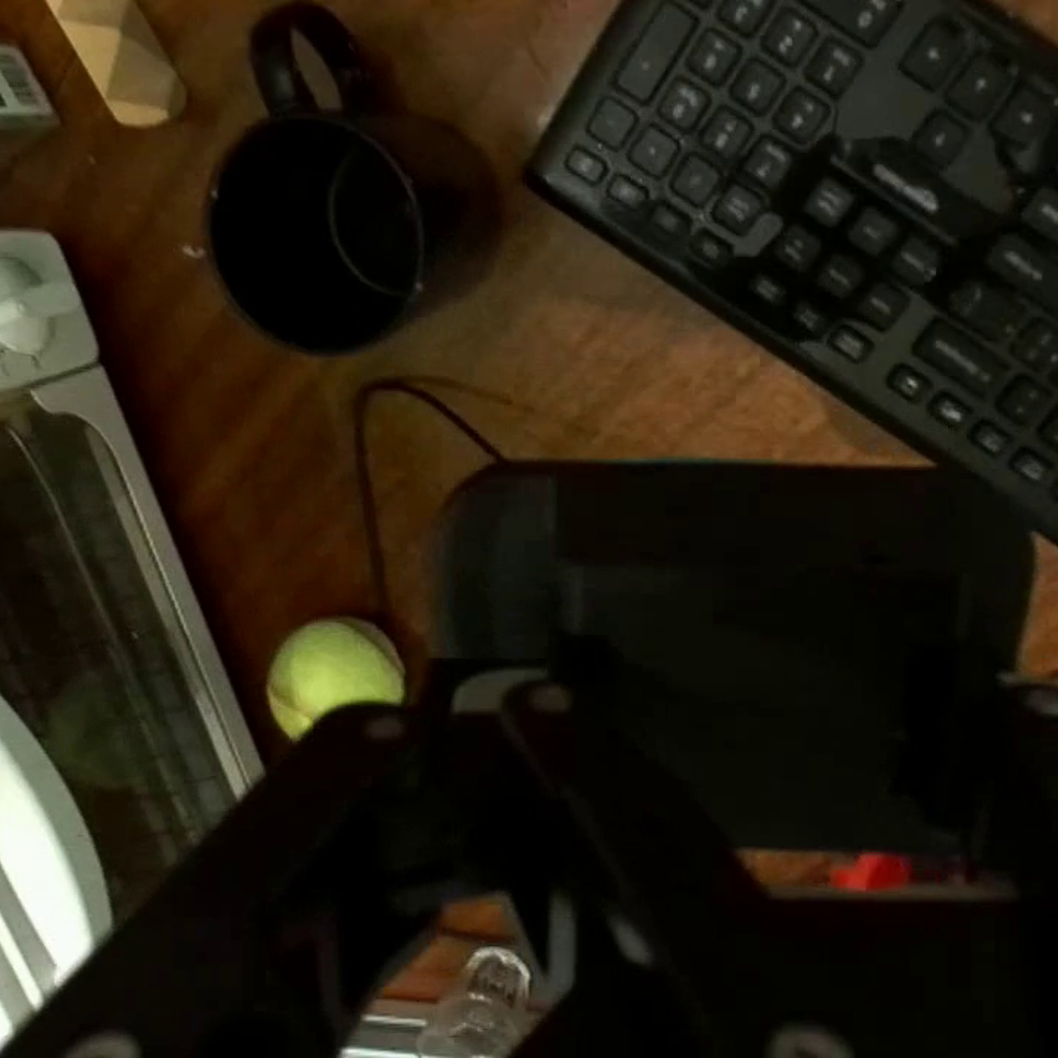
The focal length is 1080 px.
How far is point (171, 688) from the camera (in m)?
0.53
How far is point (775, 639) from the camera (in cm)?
14.7
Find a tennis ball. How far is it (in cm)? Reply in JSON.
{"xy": [338, 670], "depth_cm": 48.5}
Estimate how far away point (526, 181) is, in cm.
41.7
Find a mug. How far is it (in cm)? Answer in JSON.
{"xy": [351, 210], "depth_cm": 44.6}
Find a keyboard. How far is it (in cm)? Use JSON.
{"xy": [860, 163], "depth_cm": 38.7}
